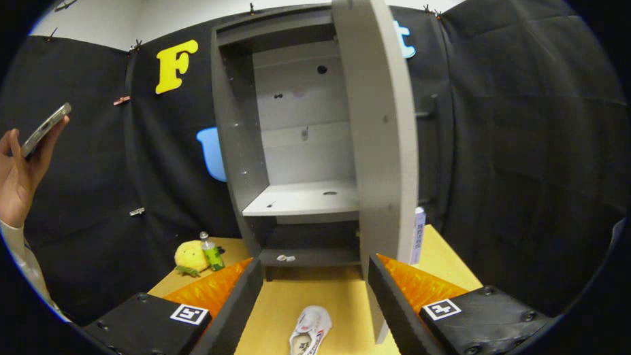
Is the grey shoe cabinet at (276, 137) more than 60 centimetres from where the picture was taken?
Yes.

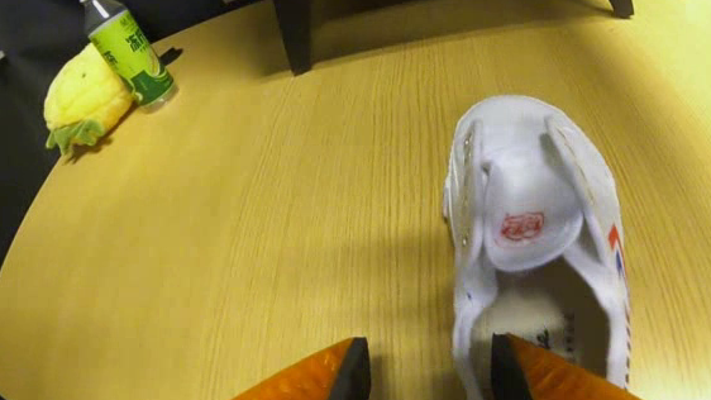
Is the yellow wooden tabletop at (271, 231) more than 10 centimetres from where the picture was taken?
Yes.

